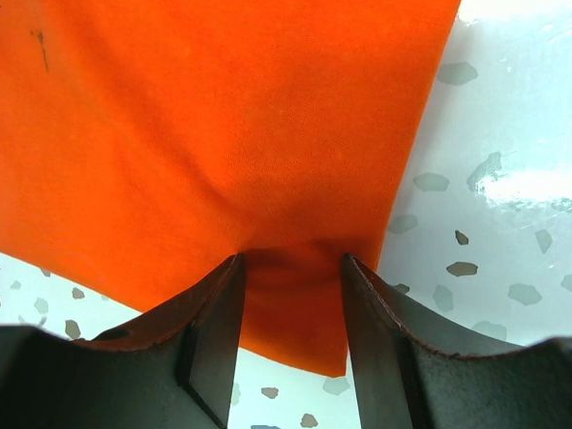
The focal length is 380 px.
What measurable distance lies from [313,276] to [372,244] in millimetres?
27

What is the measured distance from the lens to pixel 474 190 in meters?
0.127

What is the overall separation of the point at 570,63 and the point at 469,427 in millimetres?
108

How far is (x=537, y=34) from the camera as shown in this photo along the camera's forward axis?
107mm

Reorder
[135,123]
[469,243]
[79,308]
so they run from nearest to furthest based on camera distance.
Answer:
[469,243] < [135,123] < [79,308]

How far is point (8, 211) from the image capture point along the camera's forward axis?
0.203 metres

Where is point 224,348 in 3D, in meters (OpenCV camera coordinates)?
(-0.017, 0.038, 0.106)

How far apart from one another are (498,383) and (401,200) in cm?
10.0

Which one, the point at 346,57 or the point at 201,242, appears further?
the point at 201,242

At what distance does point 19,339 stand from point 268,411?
190 mm

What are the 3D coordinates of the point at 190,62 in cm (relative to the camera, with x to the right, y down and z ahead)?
(-3.6, -5.7, 14.3)

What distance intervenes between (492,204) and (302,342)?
96 mm

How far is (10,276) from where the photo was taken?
23.8 cm

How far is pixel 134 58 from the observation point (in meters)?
0.150

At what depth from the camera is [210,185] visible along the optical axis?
15.2cm

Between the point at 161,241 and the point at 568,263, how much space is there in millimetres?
160

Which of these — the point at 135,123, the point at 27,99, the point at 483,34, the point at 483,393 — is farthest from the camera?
the point at 27,99

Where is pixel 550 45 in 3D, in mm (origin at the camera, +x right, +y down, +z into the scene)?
(76, -48, 107)

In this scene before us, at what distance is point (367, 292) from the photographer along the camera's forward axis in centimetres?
10.4

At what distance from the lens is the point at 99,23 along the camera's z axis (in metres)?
0.150

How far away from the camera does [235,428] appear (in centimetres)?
21.4

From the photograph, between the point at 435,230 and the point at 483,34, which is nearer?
the point at 483,34

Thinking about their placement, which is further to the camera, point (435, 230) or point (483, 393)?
point (435, 230)
